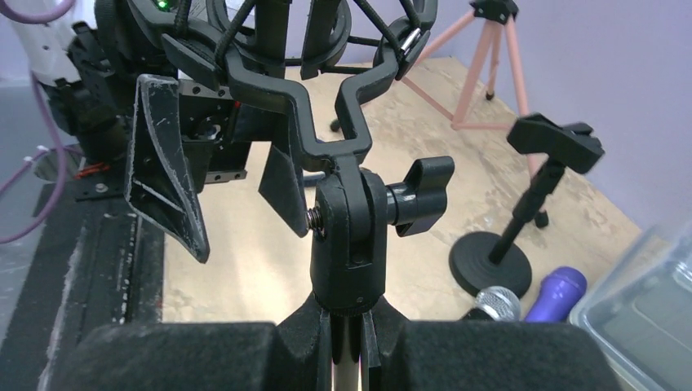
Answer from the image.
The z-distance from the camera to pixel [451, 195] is 57.9 cm.
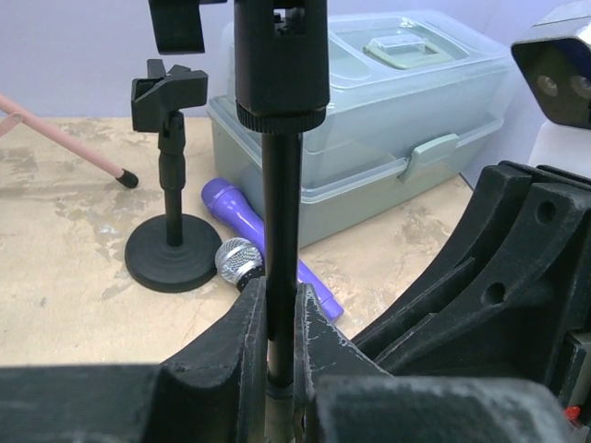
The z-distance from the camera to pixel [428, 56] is 48.9 cm.
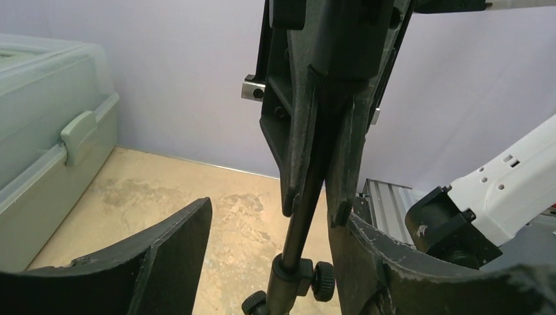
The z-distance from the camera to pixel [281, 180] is 10.9 cm.
